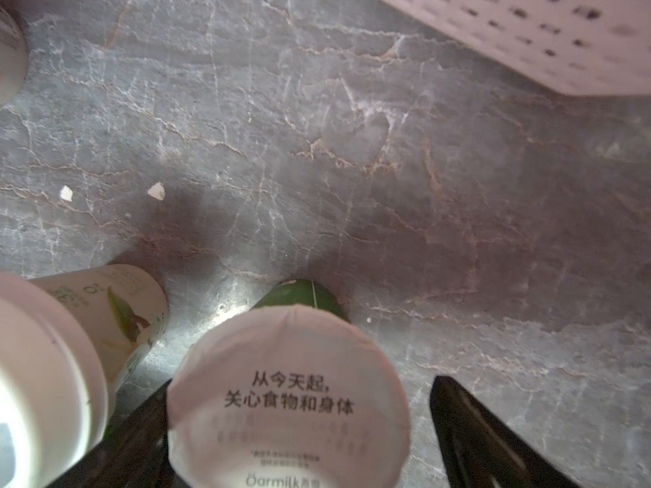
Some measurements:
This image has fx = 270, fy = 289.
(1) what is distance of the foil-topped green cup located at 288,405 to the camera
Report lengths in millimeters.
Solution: 80
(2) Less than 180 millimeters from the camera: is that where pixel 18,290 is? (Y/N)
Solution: Y.
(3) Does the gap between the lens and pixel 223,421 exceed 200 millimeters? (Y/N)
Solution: N.
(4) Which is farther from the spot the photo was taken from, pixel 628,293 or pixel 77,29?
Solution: pixel 628,293
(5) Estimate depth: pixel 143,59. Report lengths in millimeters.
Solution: 125
